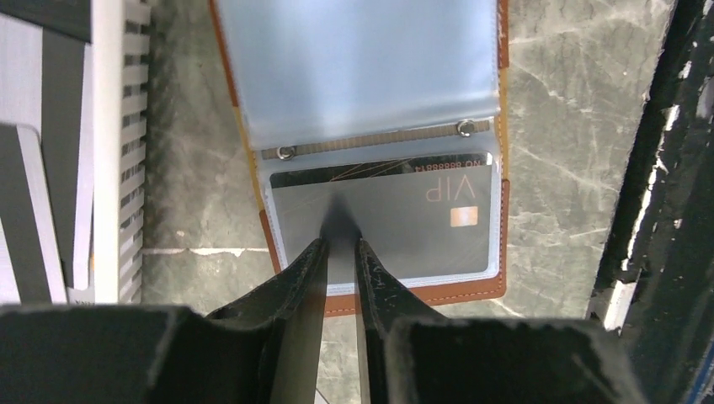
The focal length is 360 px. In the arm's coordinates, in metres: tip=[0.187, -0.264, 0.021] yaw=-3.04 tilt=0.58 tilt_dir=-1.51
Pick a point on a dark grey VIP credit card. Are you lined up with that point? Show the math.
Dark grey VIP credit card: at (404, 227)
Going straight down, the gripper lands at: (341, 240)
Error right in the picture ≈ 0.027 m
Error up in the picture ≈ 0.005 m
Picture right, in the arm's axes = (cos(yaw), sin(yaw)) = (cos(-3.04), sin(-3.04)) = (-0.995, -0.101)
Picture up, in the arm's axes = (-sin(yaw), cos(yaw)) = (0.101, -0.995)
Move = error right × picture right + error up × picture up = 0.027 × (-0.995, -0.101) + 0.005 × (0.101, -0.995) = (-0.026, -0.008) m
Goal = tip + move = (0.187, -0.264) + (-0.026, -0.008) = (0.161, -0.272) m
Length of the move = √((-0.026)² + (-0.008)²) = 0.027 m
Lined up (within 0.02 m)? 0.027 ≥ 0.02, so no
